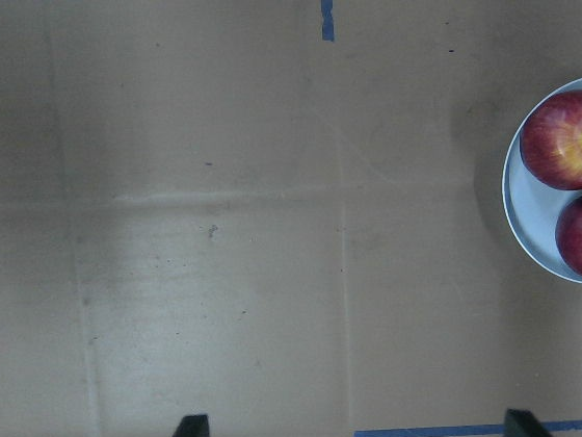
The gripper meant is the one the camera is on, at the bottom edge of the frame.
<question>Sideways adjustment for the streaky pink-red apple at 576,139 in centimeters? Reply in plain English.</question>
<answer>It's 18.1 cm to the right.</answer>
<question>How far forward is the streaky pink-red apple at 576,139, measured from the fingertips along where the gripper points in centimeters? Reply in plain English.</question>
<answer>Around 21.9 cm forward.</answer>
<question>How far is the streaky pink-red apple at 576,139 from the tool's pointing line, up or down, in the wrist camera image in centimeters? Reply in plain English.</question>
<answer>Offset is 12.0 cm up.</answer>
